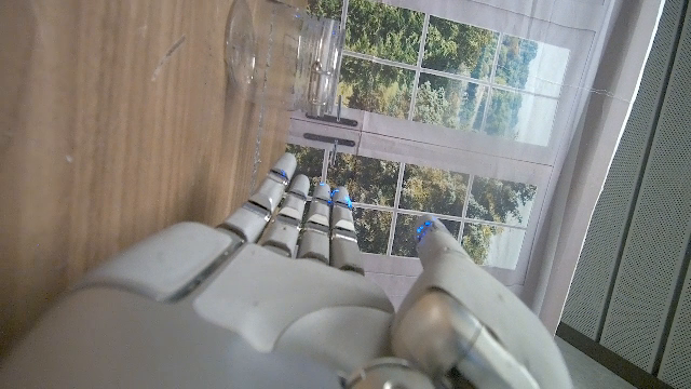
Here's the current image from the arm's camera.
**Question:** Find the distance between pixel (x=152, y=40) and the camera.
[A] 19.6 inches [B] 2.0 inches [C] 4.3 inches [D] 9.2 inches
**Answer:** [C] 4.3 inches

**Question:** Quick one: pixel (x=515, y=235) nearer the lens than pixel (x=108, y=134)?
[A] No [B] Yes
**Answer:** [A] No

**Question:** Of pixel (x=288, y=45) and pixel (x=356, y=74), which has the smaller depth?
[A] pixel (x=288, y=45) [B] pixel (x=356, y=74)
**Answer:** [A] pixel (x=288, y=45)

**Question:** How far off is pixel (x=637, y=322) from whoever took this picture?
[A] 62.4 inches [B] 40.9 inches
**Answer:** [B] 40.9 inches

